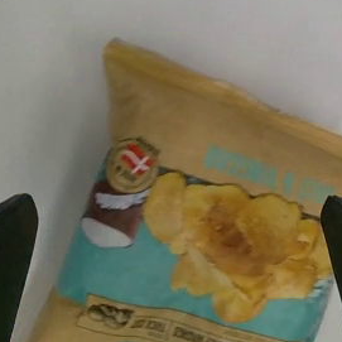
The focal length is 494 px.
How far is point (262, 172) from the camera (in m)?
0.289
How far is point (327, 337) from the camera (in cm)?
39.2
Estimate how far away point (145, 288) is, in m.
0.272
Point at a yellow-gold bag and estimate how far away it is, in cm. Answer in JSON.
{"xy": [200, 307], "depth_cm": 28.2}
